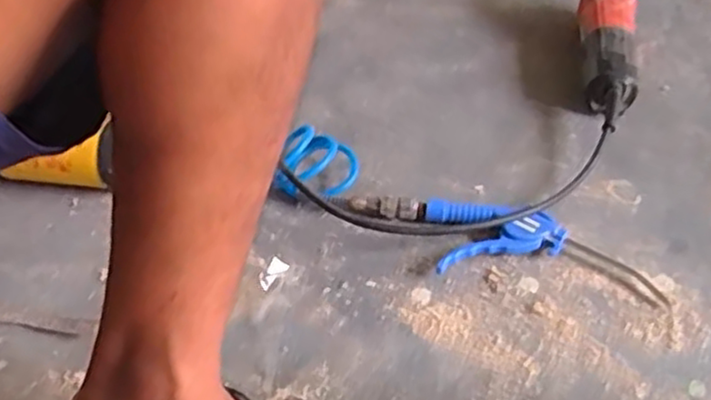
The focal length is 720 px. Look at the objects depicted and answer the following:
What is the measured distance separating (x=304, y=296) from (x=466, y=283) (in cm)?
14.8

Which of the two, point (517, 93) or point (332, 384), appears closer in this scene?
point (332, 384)

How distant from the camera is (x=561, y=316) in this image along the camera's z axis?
24.27 inches

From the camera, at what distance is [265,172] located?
41.2 centimetres

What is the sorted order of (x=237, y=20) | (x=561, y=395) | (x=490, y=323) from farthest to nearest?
(x=490, y=323) > (x=561, y=395) > (x=237, y=20)

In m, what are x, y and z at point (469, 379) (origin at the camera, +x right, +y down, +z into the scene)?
(0.093, 0.146, 0.577)

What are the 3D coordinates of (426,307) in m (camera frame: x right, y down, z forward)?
(0.063, 0.095, 0.628)

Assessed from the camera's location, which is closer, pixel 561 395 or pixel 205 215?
pixel 205 215

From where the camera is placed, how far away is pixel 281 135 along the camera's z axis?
41.2 centimetres

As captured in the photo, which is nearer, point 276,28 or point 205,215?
point 276,28

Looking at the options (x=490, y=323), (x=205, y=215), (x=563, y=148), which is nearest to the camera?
(x=205, y=215)

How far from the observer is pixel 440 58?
36.36 inches

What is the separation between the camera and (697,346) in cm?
59.2

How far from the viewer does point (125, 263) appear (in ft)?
1.40

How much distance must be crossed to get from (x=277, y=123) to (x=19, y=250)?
41.7 cm

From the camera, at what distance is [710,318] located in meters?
0.61

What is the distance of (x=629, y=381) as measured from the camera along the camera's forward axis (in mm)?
569

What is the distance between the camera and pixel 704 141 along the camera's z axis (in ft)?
2.64

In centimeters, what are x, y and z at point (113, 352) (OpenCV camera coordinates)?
(-14.7, 9.3, 43.9)

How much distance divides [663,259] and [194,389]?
1.499ft

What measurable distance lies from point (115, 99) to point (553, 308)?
1.347 feet

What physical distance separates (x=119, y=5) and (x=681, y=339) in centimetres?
50.8

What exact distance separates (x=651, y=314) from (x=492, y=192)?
0.20 metres
